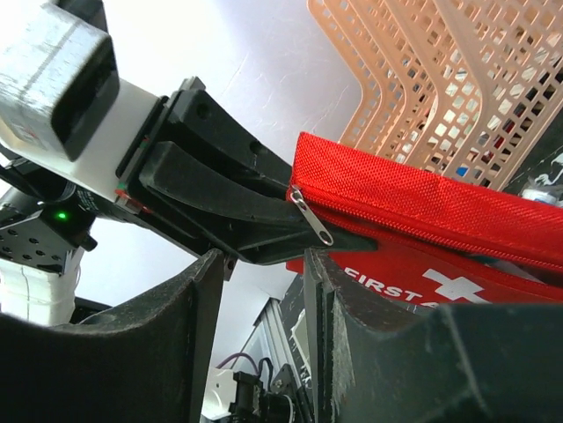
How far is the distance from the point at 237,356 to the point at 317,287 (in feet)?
2.949

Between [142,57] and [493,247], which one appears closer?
[493,247]

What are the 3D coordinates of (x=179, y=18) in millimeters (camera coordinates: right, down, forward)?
(-186, -353, 617)

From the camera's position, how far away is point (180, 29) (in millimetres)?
624

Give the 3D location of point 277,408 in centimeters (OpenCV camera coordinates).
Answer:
(-0.8, 32.7, 58.1)

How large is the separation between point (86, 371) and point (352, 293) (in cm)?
6.3

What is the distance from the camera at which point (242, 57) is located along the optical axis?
26.03 inches

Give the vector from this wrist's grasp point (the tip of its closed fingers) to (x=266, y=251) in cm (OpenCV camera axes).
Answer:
(-0.1, 0.6, 6.4)

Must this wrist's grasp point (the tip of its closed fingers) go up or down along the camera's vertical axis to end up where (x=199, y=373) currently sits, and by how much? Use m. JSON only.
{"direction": "down", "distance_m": 0.031}

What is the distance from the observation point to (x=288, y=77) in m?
0.690

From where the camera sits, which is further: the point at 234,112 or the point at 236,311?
the point at 236,311

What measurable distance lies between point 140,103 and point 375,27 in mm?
429

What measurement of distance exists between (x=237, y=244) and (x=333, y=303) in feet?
0.399

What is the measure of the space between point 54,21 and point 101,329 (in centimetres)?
11.3

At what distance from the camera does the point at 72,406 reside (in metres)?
0.044

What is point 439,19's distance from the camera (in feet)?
1.368

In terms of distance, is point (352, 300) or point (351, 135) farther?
point (351, 135)

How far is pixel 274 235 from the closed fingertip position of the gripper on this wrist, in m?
0.044

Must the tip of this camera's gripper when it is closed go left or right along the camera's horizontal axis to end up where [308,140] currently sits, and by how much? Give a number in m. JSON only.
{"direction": "right", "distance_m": 0.020}

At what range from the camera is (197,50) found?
0.642 m

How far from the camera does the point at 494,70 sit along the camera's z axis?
37.1 centimetres

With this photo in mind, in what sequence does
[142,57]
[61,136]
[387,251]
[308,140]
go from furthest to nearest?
[142,57]
[387,251]
[308,140]
[61,136]

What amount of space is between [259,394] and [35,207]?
46.7 cm

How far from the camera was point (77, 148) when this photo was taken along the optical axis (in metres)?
0.142

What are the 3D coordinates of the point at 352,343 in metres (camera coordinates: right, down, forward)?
(0.013, 0.024, 0.065)

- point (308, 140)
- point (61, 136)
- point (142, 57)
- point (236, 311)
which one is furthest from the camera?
point (236, 311)

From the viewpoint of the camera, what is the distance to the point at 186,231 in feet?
0.591
